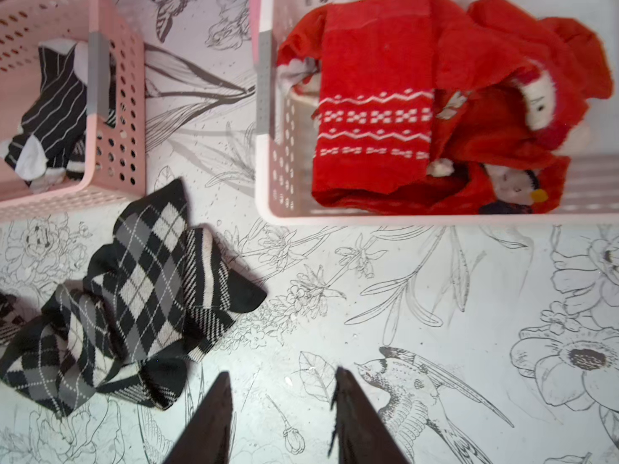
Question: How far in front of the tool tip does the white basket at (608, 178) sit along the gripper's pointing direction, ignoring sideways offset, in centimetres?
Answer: 15.6

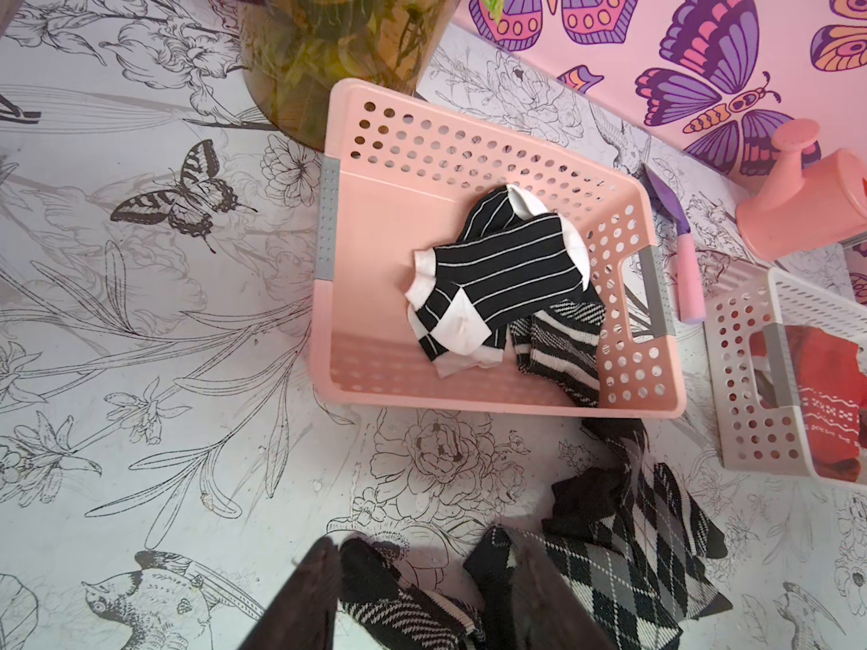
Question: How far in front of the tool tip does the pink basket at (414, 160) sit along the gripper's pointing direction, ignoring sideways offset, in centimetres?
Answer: 29.9

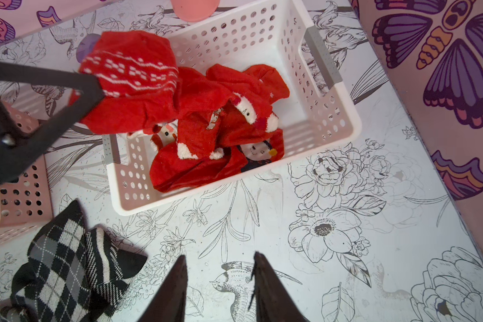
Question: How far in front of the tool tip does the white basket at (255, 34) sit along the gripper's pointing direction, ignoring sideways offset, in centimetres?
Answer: 28.9

